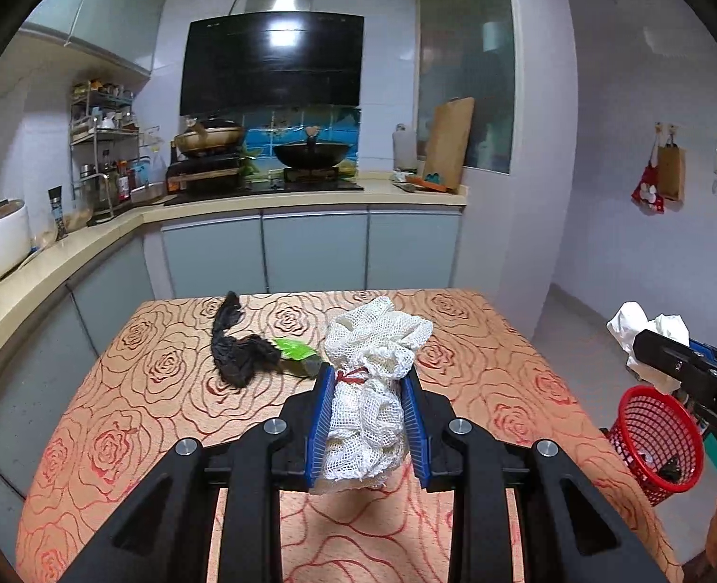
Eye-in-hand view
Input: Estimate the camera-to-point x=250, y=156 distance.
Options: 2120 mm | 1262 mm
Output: 1262 mm
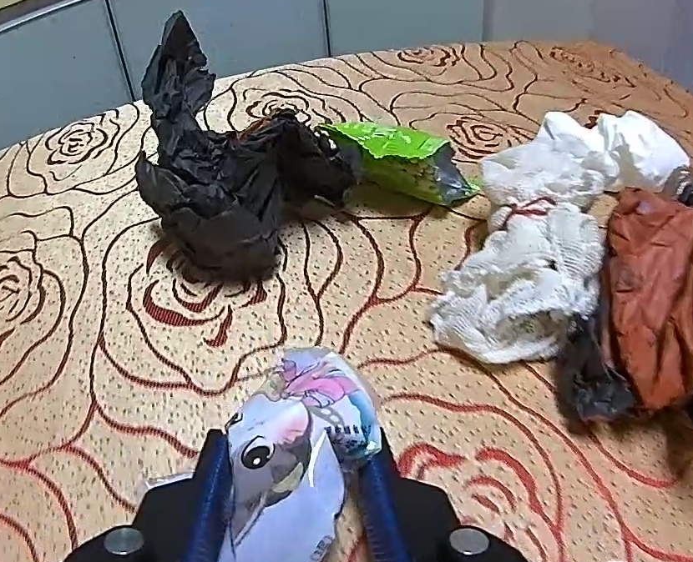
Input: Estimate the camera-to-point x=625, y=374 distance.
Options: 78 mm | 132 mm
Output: 132 mm
